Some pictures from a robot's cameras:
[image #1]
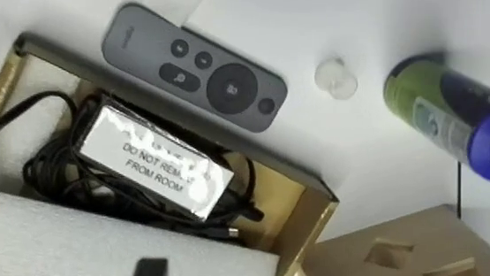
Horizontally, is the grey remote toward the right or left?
left

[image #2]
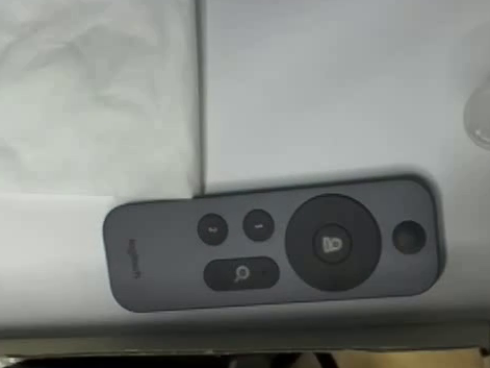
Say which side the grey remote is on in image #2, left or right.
right

